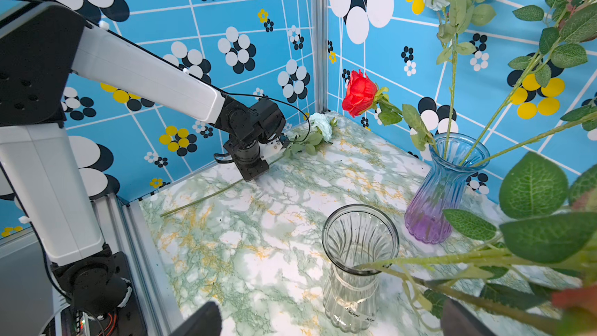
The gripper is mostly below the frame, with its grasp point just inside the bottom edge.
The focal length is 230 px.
Prompt: Would a 20 inches advance of the TCP along its approach vector fall short of the green stem at pixel <596, 113>?
Response: No

Prompt: Would a 20 inches advance of the TCP along its approach vector fall short of the vase at pixel <438, 196>?
Response: No

Prompt: How far do I shift left or right to line up with the green stem at pixel <596, 113>?
Response: Right by 11.9 inches

Prompt: How much up-down offset separates the green stem at pixel <596, 113> from the TCP's approach line in the tool frame?
Response: Up by 1.4 inches

Prompt: Left or right of the claw is the vase at pixel <438, 196>?
Response: Right

